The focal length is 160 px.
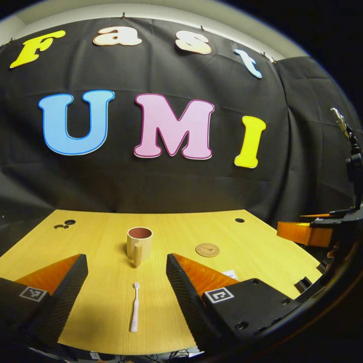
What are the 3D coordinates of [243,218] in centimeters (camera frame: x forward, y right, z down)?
(85.0, 36.3, 22.4)

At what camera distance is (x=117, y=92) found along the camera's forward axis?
525 millimetres

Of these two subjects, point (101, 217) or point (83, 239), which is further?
point (101, 217)

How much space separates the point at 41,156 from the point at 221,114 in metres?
0.847

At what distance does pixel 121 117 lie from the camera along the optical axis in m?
0.565

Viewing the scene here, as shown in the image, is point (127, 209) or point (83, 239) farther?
point (127, 209)

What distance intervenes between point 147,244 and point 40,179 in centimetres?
56.7

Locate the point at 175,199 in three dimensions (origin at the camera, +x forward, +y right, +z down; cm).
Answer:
(77.3, -2.6, 10.0)

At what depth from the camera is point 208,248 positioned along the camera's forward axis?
1.760 ft

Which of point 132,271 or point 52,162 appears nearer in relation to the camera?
point 132,271

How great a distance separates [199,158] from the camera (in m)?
0.721

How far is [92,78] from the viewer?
0.464 meters

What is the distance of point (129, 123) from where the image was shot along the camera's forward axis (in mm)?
583

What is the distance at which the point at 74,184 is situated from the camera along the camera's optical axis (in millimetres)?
589

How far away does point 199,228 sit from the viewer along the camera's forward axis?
0.689 meters

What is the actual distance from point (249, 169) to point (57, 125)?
95.1cm

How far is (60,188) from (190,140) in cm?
63.6
